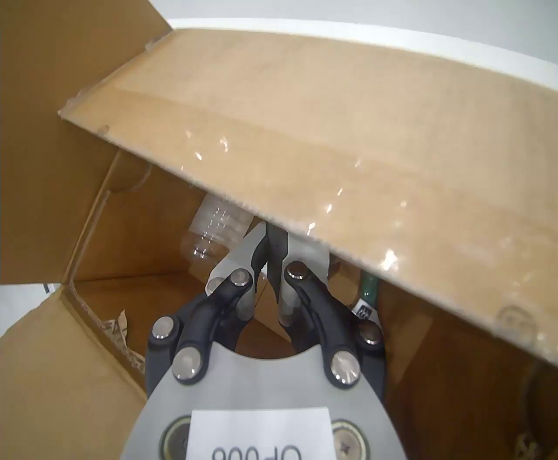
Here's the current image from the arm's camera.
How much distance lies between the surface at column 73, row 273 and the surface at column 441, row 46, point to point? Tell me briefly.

492 mm or so.

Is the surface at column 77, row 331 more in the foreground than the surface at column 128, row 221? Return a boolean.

true

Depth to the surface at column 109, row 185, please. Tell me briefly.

Close to 171 mm.

